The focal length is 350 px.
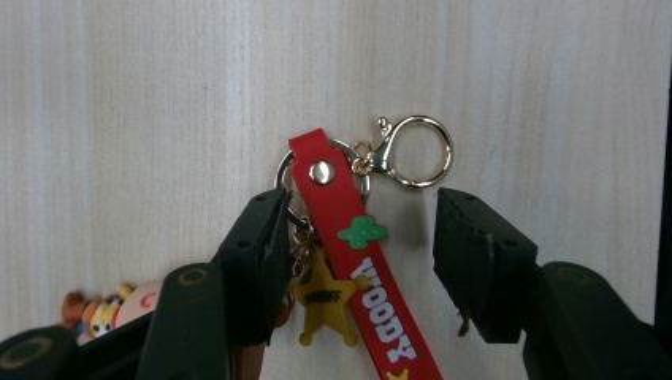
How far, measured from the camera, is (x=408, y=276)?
0.12 meters

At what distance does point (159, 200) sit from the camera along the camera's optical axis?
0.11 m

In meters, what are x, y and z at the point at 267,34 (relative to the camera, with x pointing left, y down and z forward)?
(0.022, -0.050, 0.110)

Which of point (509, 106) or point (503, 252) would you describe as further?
point (509, 106)

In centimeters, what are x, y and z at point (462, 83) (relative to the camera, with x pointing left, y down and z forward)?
(-4.1, -3.5, 11.2)

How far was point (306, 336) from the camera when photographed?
0.10 metres

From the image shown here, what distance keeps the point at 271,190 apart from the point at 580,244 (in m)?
0.10

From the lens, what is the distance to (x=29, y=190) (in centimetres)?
11.2

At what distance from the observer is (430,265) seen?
115mm

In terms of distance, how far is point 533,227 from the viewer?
0.12m

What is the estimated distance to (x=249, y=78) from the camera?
0.11 meters

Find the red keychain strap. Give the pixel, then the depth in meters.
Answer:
(349, 262), 0.105 meters

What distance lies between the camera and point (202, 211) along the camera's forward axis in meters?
0.11

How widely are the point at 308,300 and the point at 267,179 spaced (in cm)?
4.0

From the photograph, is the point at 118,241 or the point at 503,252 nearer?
the point at 503,252

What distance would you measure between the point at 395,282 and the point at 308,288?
0.089ft

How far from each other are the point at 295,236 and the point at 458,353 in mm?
69
